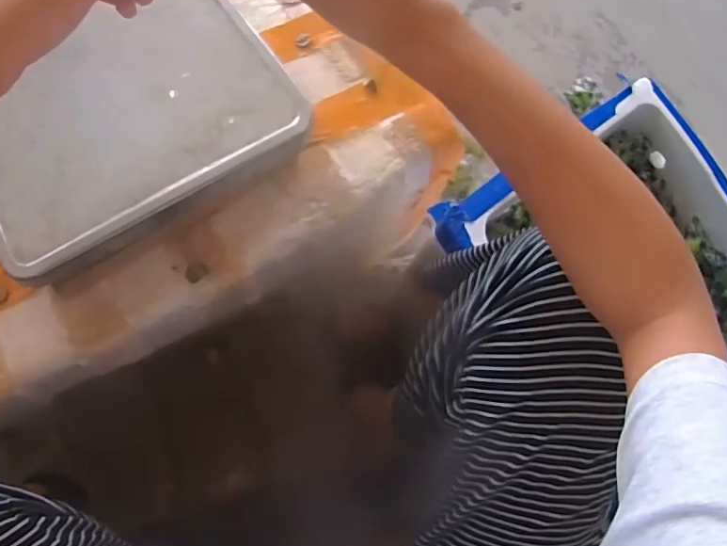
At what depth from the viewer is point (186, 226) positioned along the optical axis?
1.636 ft

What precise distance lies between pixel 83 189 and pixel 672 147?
2.121ft

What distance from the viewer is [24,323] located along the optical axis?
44.8cm

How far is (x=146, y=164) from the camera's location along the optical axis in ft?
1.421

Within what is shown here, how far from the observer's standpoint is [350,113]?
0.558m

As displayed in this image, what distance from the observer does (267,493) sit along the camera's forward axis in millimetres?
508

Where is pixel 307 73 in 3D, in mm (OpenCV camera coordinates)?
(-53, -203, 566)

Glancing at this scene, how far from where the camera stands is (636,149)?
0.635m

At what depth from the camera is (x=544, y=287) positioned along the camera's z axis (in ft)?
1.133

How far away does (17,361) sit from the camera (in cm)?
43.9

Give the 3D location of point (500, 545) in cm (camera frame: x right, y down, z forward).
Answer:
(10.8, 19.6, 38.0)

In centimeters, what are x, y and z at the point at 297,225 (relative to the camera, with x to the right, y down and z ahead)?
(-6.1, -4.3, 53.0)

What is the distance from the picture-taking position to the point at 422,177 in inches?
23.00
